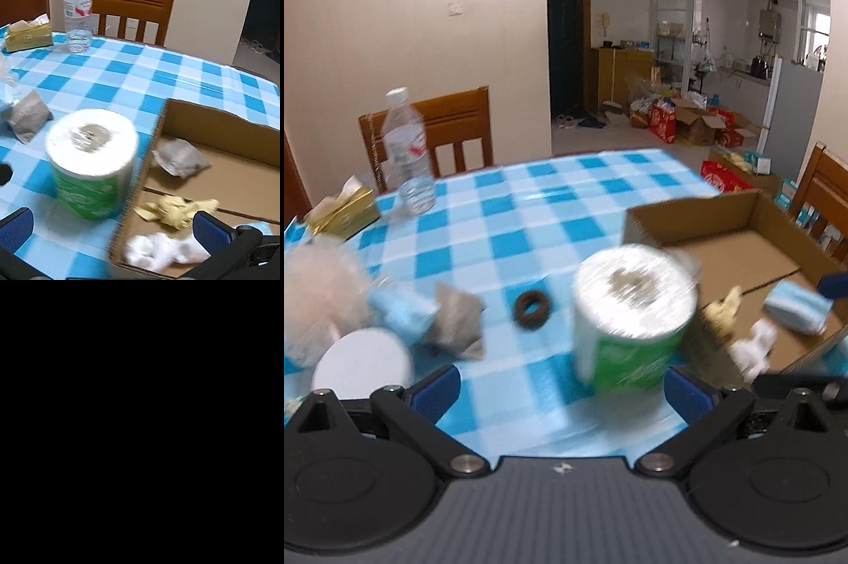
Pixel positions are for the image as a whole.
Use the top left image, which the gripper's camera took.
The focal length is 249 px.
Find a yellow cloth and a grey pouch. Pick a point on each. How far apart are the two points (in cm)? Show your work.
Yellow cloth: at (176, 208), depth ≈ 28.3 cm
Grey pouch: at (181, 157), depth ≈ 32.2 cm
Offset in the image plane ≈ 6.3 cm
Depth offset = 32.2 − 28.3 = 3.9 cm
Straight-line distance = √(offset in the image plane² + depth offset²) = √(6.3² + 3.9²) = 7.4 cm
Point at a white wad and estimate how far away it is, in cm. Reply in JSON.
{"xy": [162, 251], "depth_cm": 24.1}
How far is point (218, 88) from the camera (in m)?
0.534
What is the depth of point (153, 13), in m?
0.850
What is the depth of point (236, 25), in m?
1.702
